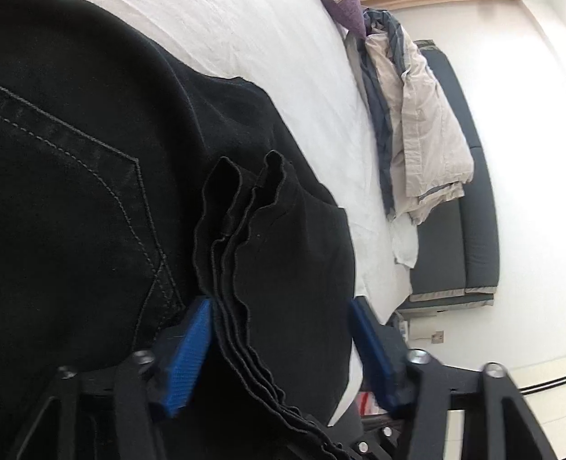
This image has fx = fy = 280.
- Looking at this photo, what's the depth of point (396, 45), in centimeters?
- around 92.1 cm
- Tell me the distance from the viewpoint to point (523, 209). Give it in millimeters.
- around 1499 mm
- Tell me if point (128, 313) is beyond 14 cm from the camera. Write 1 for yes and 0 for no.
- 0
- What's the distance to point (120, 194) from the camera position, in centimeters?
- around 9.8 cm
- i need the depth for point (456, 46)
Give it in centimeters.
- around 175.8 cm
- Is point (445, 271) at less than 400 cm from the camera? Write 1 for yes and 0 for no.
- 1
